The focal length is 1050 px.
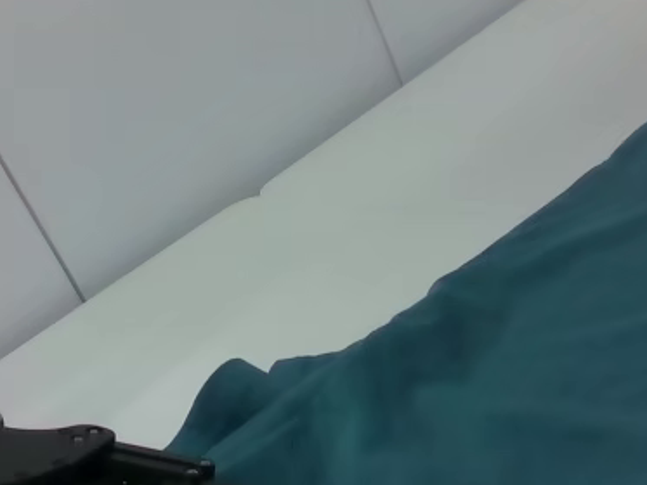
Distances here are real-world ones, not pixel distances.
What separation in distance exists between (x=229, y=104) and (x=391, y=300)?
1.265 ft

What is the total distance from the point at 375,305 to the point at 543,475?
0.23 m

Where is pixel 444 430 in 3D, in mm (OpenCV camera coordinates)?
(56, 87, 488)

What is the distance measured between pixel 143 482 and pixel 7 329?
0.55 m

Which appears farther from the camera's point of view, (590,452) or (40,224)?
(40,224)

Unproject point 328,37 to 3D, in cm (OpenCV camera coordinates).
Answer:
(0.4, -19.6, 101.6)

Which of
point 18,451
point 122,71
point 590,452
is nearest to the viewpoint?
point 18,451

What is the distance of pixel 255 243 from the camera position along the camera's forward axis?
0.83 m

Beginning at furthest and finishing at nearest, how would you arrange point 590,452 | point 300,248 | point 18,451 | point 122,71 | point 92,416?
point 122,71, point 300,248, point 92,416, point 590,452, point 18,451

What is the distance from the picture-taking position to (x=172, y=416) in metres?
0.63

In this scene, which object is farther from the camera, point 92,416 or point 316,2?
point 316,2

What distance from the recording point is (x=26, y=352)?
851 mm

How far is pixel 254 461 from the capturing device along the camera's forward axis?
523mm

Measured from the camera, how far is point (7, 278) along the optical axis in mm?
875

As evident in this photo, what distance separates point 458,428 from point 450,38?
679 millimetres

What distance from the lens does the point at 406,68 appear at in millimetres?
1071

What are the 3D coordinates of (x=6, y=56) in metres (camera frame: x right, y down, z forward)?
(-0.258, -0.152, 0.848)

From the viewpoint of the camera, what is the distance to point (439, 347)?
55.1 centimetres

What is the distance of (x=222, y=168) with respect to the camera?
38.26 inches

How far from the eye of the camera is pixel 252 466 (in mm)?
520

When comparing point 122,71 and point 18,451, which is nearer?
point 18,451

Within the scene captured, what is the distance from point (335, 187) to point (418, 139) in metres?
0.08

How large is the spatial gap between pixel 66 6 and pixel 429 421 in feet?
1.76
